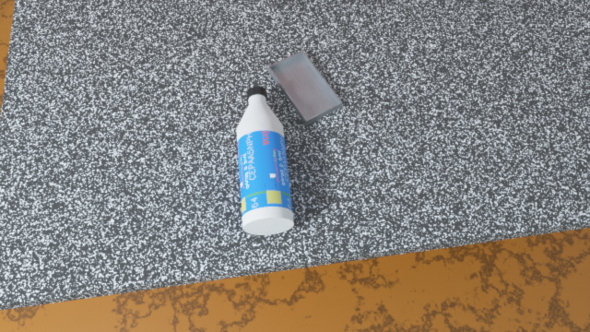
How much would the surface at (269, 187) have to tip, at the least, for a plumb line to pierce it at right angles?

11°

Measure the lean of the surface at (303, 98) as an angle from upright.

90°

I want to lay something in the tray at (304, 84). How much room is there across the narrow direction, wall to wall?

6 cm

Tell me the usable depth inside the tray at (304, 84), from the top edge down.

1 cm

